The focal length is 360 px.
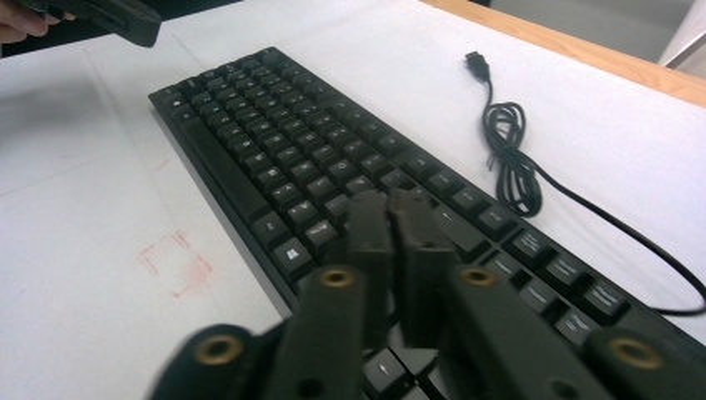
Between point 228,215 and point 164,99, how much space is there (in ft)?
0.495

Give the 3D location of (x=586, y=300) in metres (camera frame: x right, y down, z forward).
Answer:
(0.105, 0.046, 0.161)

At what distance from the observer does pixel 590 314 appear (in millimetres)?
161

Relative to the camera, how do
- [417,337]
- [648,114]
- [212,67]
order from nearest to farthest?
[417,337] < [648,114] < [212,67]

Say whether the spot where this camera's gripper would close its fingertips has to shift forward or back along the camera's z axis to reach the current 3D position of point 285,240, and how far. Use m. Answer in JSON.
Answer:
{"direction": "forward", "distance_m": 0.085}

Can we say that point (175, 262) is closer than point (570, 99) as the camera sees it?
Yes

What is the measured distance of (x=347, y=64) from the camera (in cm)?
36.4

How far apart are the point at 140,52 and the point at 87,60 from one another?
55mm

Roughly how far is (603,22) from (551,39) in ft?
4.452

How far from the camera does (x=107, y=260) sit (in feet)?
0.695

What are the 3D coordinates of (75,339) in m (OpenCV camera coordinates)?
(-0.138, 0.070, 0.180)

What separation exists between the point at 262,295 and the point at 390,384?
83mm

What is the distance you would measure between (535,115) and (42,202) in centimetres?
37.3

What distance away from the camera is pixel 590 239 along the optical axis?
21.2 cm

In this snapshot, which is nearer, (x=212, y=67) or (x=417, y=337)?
(x=417, y=337)

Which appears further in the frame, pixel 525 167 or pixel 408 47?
pixel 408 47

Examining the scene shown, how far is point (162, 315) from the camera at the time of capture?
18.7 cm

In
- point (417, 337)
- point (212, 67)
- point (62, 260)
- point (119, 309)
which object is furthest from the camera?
point (212, 67)

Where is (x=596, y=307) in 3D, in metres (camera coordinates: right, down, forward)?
(0.108, 0.048, 0.159)

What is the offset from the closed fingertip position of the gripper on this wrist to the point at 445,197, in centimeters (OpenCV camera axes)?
(4.5, -0.8, 9.8)

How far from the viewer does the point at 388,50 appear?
38.2 cm

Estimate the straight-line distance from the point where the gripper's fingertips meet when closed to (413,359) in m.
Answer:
0.075

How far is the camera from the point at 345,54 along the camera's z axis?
1.243 ft

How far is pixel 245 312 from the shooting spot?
187 mm

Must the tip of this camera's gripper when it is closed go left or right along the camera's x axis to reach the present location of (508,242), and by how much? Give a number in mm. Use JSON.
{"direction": "right", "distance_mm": 71}

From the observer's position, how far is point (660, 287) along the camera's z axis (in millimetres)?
189
